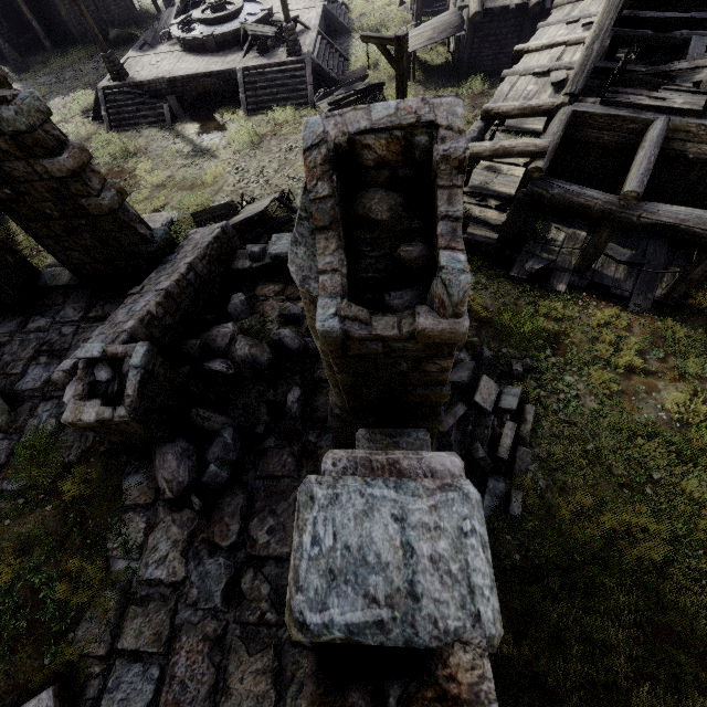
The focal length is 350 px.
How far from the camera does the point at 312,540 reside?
5.36 feet

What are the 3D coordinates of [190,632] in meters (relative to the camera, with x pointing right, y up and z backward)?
(-2.65, -4.53, -5.75)

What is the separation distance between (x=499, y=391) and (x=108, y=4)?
41816mm

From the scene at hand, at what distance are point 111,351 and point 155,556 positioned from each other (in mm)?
3773

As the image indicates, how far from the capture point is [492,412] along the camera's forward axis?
25.3ft

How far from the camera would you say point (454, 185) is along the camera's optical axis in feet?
9.37

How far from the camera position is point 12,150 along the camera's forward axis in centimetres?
713

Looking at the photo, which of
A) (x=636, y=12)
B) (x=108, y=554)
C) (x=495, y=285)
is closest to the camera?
(x=108, y=554)

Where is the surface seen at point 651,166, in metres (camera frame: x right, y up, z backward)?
(7.01, 4.41, -8.33)

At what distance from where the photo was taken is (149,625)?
586cm

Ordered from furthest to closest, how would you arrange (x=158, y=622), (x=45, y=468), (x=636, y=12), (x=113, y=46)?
(x=113, y=46) > (x=636, y=12) > (x=45, y=468) > (x=158, y=622)

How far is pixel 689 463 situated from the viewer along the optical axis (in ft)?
22.9

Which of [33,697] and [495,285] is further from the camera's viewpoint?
[495,285]

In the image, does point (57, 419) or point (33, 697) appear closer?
point (33, 697)

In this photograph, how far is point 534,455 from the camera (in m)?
7.29

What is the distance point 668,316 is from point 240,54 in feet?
77.5

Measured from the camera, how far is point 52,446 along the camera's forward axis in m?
7.67

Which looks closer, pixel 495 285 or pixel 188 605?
pixel 188 605

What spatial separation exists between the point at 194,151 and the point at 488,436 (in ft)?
61.9

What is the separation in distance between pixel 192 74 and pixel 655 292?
23127mm

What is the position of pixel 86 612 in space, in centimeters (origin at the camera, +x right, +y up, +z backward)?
(-458, -445, -607)

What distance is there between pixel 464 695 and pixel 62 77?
38867 millimetres

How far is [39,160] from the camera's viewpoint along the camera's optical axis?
7.29m
